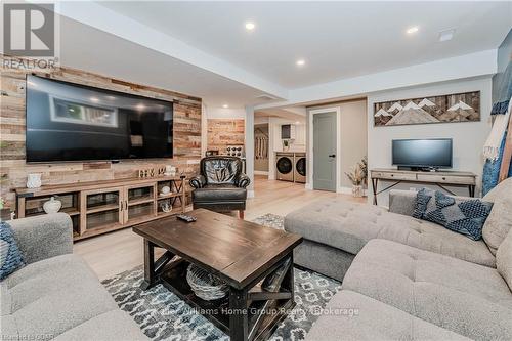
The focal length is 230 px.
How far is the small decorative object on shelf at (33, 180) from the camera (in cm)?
254.5
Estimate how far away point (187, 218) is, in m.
1.942
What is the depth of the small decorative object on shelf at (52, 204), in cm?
252.1
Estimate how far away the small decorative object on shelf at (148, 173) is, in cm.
369.9
